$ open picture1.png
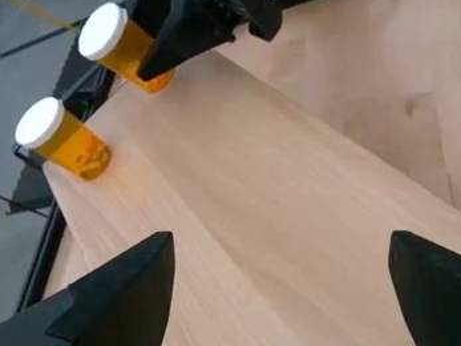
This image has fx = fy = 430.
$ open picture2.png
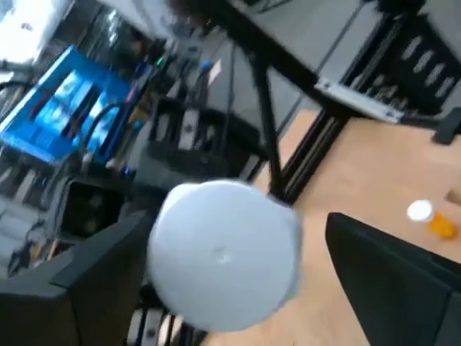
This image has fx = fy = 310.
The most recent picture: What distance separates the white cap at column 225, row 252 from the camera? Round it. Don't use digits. Eight centimetres.
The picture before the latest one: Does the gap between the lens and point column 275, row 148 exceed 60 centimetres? Nope.
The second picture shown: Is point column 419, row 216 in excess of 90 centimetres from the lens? Nope.
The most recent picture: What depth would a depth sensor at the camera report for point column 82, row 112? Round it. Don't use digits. One hundred forty-six centimetres.
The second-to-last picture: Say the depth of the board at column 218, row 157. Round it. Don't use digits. Thirty-two centimetres.
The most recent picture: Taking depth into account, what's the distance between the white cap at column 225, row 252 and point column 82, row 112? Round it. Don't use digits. One hundred fifty-eight centimetres.
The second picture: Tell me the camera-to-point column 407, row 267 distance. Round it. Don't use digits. Seven centimetres.
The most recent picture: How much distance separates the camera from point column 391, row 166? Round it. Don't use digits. Fifty centimetres.
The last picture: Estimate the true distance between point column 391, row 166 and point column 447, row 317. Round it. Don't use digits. Forty-nine centimetres.
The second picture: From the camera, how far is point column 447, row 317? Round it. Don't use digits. Six centimetres.
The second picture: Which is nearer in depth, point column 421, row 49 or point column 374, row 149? Point column 374, row 149.
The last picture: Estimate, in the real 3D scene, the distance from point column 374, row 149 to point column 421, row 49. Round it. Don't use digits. Twenty-six centimetres.
